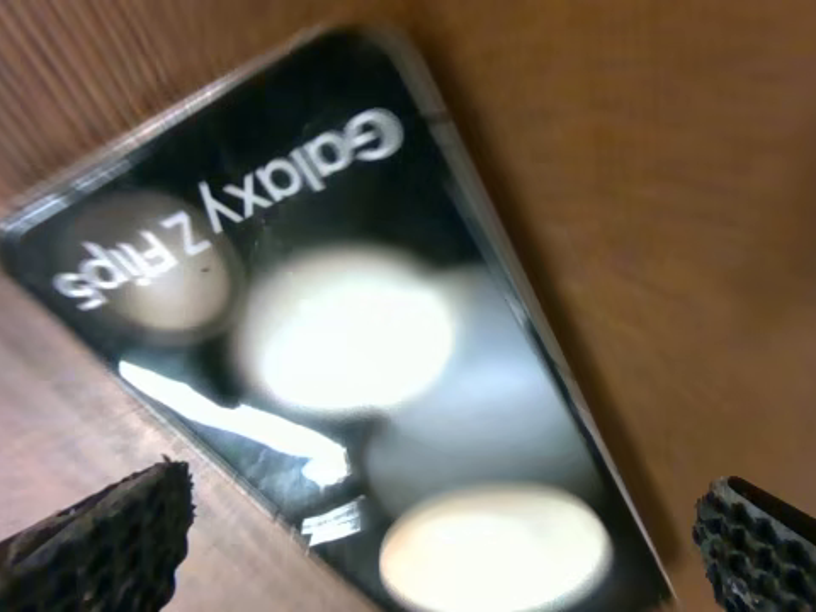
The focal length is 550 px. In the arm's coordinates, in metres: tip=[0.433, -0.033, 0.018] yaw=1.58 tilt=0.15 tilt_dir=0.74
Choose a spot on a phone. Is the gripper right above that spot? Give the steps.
Phone: at (264, 252)
Going straight down, the gripper lands at: (442, 415)
Gap right in the image ≈ -0.029 m
Gap up in the image ≈ 0.039 m
Image right, in the arm's axes = (cos(yaw), sin(yaw)) = (cos(1.58), sin(1.58)) = (-0.009, 1.000)
Image up, in the arm's axes = (-sin(yaw), cos(yaw)) = (-1.000, -0.009)
Move = gap right × image right + gap up × image up = -0.029 × (-0.009, 1.000) + 0.039 × (-1.000, -0.009) = (-0.039, -0.029) m
Goal = tip + move = (0.433, -0.033) + (-0.039, -0.029) = (0.394, -0.062) m
Length of the move = √((-0.039)² + (-0.029)²) = 0.049 m
Lined up (within 0.02 m)? 0.049 ≥ 0.02, so no
